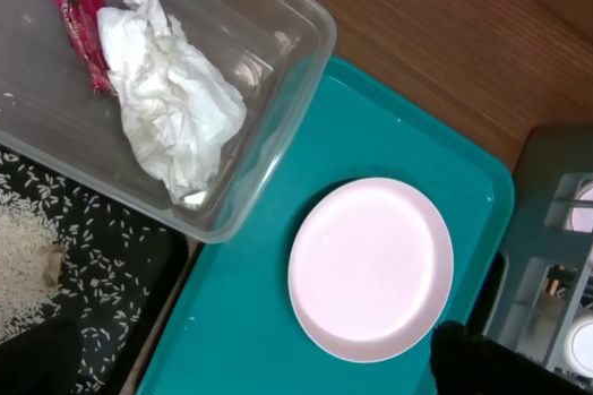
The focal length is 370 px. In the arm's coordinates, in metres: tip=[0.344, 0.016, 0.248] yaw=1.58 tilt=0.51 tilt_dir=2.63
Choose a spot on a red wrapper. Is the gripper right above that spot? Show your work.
Red wrapper: pixel (79, 24)
Spot straight below the gripper: (183, 235)
Offset right in the image ≈ -0.080 m
Offset up in the image ≈ 0.164 m
Image right, in the arm's axes = (cos(yaw), sin(yaw)) = (cos(1.58), sin(1.58)) = (-0.009, 1.000)
Image up, in the arm's axes = (-sin(yaw), cos(yaw)) = (-1.000, -0.009)
Move = offset right × image right + offset up × image up = -0.080 × (-0.009, 1.000) + 0.164 × (-1.000, -0.009) = (-0.163, -0.081) m
New position = tip + move = (0.344, 0.016) + (-0.163, -0.081) = (0.181, -0.065) m
Length of the move = √((-0.163)² + (-0.081)²) = 0.182 m
Lined up (within 0.02 m)? 0.182 ≥ 0.02, so no
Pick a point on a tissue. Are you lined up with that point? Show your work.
Tissue: pixel (182, 106)
Spot straight below the gripper: (183, 235)
Offset right in the image ≈ -0.004 m
Offset up in the image ≈ 0.109 m
Image right, in the arm's axes = (cos(yaw), sin(yaw)) = (cos(1.58), sin(1.58)) = (-0.009, 1.000)
Image up, in the arm's axes = (-sin(yaw), cos(yaw)) = (-1.000, -0.009)
Move = offset right × image right + offset up × image up = -0.004 × (-0.009, 1.000) + 0.109 × (-1.000, -0.009) = (-0.109, -0.005) m
New position = tip + move = (0.344, 0.016) + (-0.109, -0.005) = (0.235, 0.011) m
Length of the move = √((-0.109)² + (-0.005)²) = 0.109 m
Lined up (within 0.02 m)? 0.109 ≥ 0.02, so no
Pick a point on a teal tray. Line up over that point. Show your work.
Teal tray: pixel (238, 358)
Spot straight below the gripper: (183, 235)
Offset right in the image ≈ 0.053 m
Offset up in the image ≈ -0.122 m
Image right, in the arm's axes = (cos(yaw), sin(yaw)) = (cos(1.58), sin(1.58)) = (-0.009, 1.000)
Image up, in the arm's axes = (-sin(yaw), cos(yaw)) = (-1.000, -0.009)
Move = offset right × image right + offset up × image up = 0.053 × (-0.009, 1.000) + (-0.122) × (-1.000, -0.009) = (0.122, 0.054) m
New position = tip + move = (0.344, 0.016) + (0.122, 0.054) = (0.466, 0.070) m
Length of the move = √(0.122² + 0.054²) = 0.133 m
Lined up before moving (within 0.02 m)? 0.133 ≥ 0.02, so no
